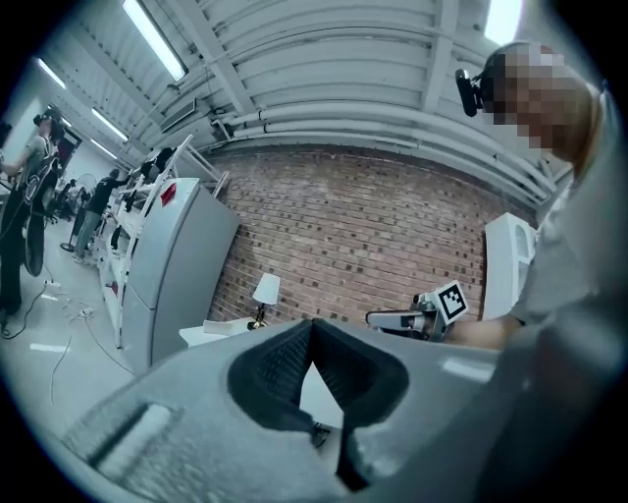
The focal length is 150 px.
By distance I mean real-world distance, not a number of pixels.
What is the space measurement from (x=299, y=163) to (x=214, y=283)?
1388 mm

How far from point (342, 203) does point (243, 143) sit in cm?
175.9

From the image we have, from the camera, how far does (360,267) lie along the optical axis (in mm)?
1024

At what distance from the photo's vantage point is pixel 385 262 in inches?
39.41

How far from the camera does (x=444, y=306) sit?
207 mm

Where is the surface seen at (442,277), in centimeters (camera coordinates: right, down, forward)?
(95.0, 20.9, 89.3)

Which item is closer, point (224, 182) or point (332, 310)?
point (332, 310)

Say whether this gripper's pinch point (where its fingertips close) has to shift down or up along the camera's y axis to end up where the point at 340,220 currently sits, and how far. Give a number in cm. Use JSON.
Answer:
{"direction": "up", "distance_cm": 28.1}

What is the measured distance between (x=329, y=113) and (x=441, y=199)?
1.36 metres

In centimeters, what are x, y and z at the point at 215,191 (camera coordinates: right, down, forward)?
(-108.8, -64.3, 139.4)

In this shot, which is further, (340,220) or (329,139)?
(329,139)

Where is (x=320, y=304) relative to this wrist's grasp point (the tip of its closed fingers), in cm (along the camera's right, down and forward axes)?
(3.5, 33.2, 89.8)

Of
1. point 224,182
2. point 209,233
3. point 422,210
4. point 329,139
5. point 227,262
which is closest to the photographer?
point 209,233

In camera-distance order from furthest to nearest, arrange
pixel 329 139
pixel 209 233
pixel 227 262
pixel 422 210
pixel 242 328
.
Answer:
pixel 329 139
pixel 227 262
pixel 422 210
pixel 209 233
pixel 242 328

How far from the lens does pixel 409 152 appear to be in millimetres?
1221

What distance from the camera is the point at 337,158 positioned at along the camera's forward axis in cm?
133.0

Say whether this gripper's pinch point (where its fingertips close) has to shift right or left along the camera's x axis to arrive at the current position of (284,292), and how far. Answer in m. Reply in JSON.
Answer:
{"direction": "left", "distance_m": 0.235}

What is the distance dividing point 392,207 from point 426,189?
425 millimetres

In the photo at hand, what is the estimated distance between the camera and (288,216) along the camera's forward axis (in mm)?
1238

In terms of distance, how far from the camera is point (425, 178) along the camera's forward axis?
3.672 feet

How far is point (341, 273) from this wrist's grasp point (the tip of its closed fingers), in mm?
953

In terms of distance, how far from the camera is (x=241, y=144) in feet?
5.67

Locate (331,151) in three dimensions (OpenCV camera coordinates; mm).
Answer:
(175, -1014, 1370)

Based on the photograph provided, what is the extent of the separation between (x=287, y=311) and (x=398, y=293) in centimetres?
80.4

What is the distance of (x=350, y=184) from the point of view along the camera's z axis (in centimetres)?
121.9

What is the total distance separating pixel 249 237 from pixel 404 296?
1.33 m

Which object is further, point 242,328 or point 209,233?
point 209,233
